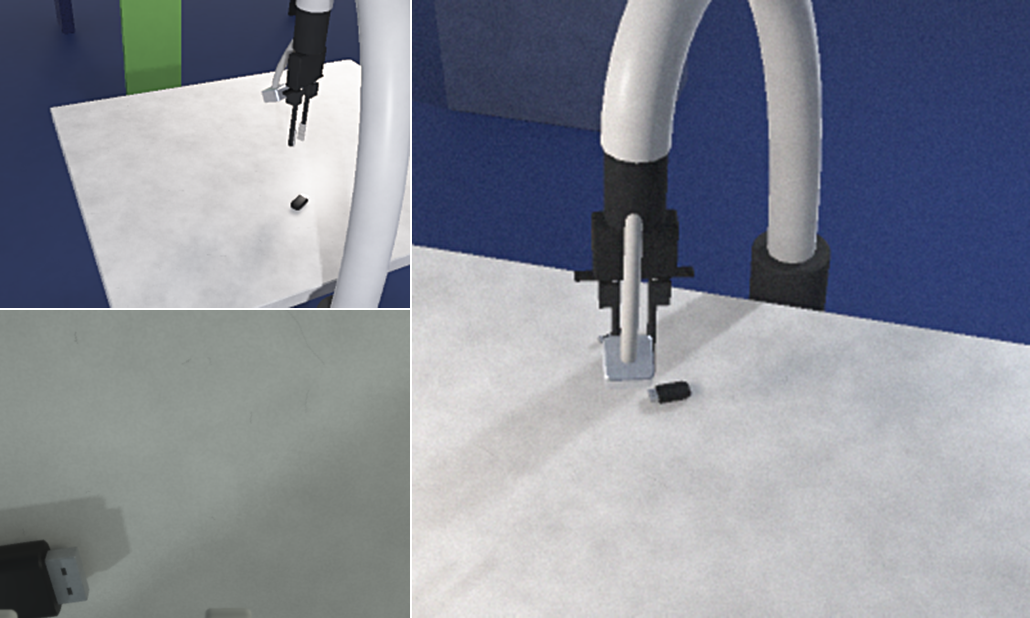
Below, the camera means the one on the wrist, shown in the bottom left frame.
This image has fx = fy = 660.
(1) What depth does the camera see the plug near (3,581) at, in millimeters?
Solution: 170
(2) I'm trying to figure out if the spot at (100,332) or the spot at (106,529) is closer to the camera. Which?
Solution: spot at (100,332)
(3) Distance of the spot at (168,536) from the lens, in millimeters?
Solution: 178
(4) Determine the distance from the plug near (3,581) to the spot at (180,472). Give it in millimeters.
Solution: 53
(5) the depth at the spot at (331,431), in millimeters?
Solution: 165
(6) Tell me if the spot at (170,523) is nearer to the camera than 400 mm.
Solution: yep
